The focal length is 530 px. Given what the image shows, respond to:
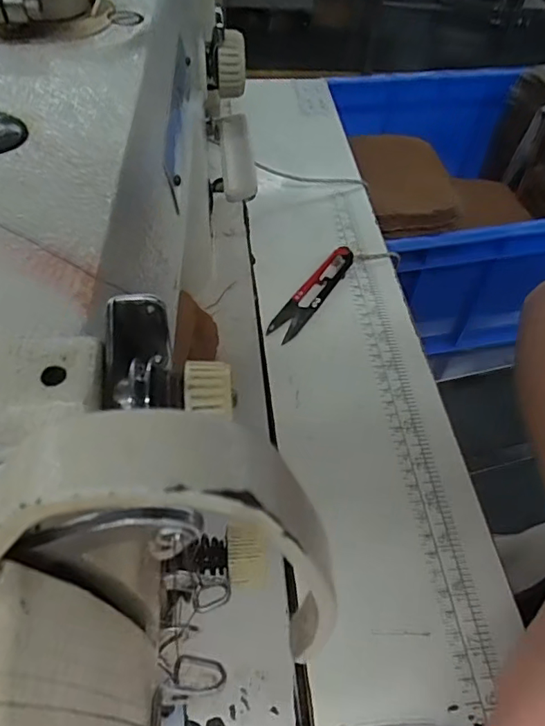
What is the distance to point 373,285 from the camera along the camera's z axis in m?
0.418

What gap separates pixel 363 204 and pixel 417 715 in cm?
39.0

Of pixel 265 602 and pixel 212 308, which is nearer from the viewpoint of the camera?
pixel 265 602

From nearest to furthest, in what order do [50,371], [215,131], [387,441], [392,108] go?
[50,371]
[387,441]
[215,131]
[392,108]

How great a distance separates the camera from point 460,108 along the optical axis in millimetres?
794

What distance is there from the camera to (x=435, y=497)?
0.309 meters

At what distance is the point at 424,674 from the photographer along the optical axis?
25.4 cm

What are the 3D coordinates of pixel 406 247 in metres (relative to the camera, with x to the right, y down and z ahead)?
(0.132, -0.114, 0.522)

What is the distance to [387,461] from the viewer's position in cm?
32.1

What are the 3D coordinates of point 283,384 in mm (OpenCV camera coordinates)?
(7, 14, 355)

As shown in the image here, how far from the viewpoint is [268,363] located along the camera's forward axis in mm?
365

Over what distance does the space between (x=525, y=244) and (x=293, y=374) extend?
352 mm

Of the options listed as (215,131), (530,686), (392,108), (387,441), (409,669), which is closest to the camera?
(530,686)

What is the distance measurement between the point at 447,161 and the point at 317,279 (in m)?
0.572

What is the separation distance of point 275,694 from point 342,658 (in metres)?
0.035

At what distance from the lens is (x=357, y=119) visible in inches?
29.74

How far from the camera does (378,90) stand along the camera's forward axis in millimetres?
733

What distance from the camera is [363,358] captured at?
37.1cm

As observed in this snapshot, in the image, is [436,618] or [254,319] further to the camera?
[254,319]

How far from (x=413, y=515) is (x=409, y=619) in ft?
0.180

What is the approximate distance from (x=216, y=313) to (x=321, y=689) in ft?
0.798

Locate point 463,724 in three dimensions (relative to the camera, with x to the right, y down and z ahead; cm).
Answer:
(8.6, 16.3, 24.2)
